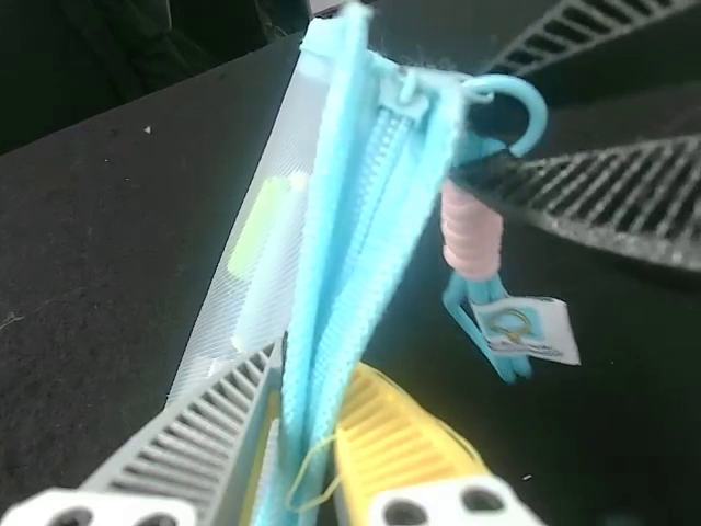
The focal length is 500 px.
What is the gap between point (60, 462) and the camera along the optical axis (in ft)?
0.856

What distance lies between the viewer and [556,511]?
20.6 cm

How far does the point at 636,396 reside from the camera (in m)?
0.222

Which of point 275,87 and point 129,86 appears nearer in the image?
point 275,87

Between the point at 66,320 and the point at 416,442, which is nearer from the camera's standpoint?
the point at 416,442

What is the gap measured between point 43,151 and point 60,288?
154 mm

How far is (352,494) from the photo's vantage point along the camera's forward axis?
8.6 cm

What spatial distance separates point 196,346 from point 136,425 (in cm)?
4.9

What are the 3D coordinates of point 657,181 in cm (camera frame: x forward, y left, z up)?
(8.9, -5.7, 1.3)

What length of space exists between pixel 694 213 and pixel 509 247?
195 millimetres

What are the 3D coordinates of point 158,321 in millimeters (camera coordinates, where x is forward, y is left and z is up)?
(295, 107, -39)

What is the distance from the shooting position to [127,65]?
65.9 cm

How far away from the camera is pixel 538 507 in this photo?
8.17 inches

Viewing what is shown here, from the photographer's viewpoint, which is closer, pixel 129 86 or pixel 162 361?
pixel 162 361

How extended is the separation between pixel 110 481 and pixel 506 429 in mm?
189

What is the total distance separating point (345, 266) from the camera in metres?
0.114

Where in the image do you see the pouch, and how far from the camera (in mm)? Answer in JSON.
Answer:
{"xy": [329, 219], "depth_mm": 109}

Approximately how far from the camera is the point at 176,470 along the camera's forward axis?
0.084m
